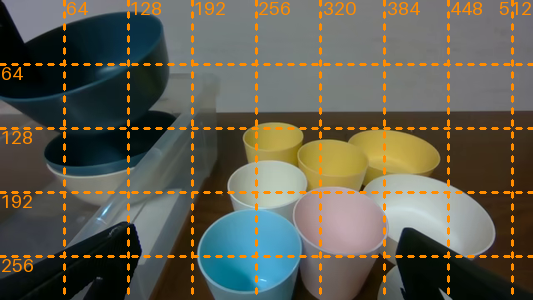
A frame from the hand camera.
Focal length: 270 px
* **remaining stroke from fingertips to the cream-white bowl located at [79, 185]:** 19.0 cm
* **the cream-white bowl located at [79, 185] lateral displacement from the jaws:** Left: 21.4 cm
